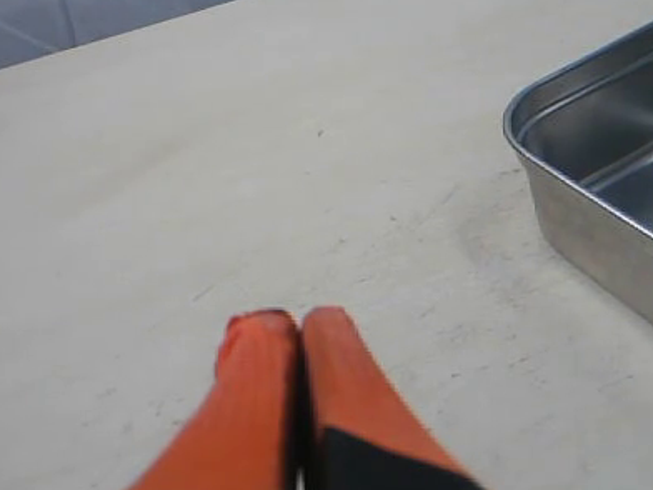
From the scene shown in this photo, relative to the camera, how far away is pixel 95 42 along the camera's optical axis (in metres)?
0.671

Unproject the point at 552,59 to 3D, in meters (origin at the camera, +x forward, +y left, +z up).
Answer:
(0.502, -0.138, 0.114)

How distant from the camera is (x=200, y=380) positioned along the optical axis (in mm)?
366

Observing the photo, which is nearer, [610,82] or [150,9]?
[610,82]

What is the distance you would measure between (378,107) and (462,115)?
54 mm

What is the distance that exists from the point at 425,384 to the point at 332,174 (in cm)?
15.7

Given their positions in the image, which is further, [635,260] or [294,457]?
[635,260]

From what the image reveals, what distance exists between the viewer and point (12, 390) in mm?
386

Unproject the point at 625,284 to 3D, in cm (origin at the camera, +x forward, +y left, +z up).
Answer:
(32.5, -11.4, -1.4)

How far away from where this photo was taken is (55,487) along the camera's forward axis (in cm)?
34.1

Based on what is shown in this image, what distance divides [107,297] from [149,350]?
50mm

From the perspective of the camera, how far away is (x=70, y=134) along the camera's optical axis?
559 mm

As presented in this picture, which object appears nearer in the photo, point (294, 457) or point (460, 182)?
point (294, 457)

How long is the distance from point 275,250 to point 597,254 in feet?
0.525

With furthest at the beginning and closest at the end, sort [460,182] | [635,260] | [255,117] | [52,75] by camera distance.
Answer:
[52,75] > [255,117] > [460,182] > [635,260]

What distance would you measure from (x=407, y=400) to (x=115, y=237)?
202mm

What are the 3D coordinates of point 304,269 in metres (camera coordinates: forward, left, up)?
(0.406, 0.011, -0.012)

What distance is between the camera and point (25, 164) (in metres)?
0.541

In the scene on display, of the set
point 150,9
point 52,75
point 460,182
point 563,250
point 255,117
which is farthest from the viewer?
point 150,9

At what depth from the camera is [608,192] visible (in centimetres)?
40.1

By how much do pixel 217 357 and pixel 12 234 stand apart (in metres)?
0.183

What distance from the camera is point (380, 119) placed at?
0.491m

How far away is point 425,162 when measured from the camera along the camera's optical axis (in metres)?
0.450
